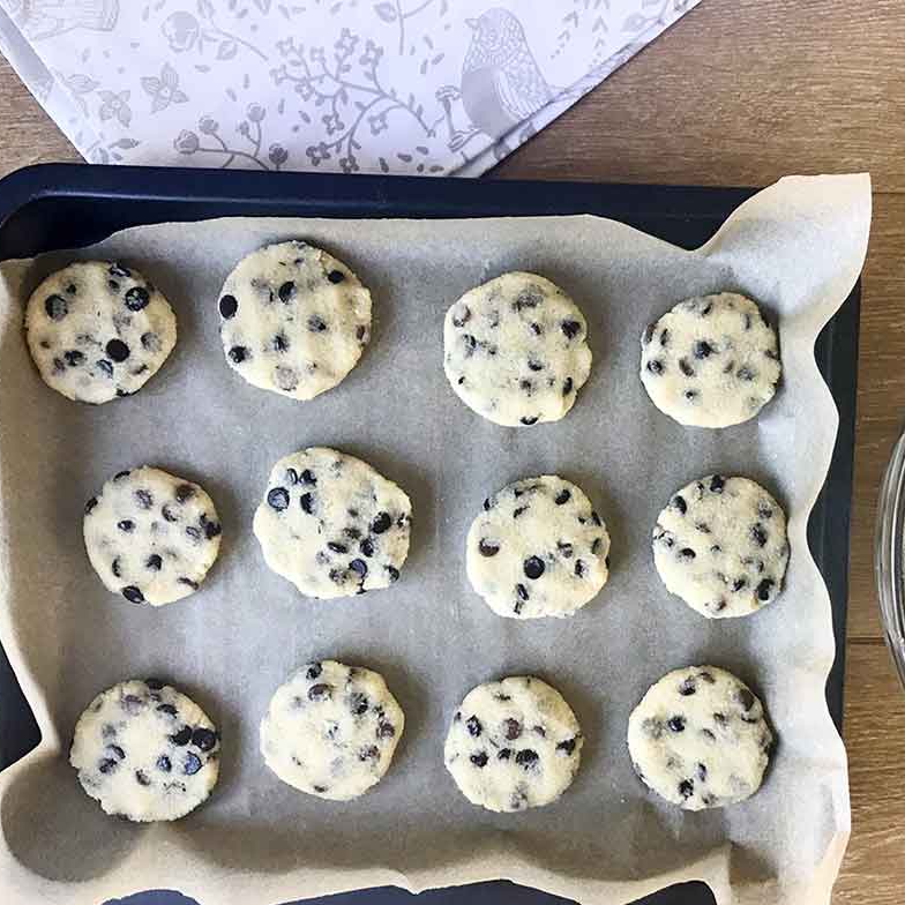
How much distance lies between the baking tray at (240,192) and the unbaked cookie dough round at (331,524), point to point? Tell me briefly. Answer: Around 13.4 cm, point to point.
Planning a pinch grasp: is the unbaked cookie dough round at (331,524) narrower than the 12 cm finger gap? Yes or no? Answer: Yes
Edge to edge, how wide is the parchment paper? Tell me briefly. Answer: Maybe 32.6 cm.
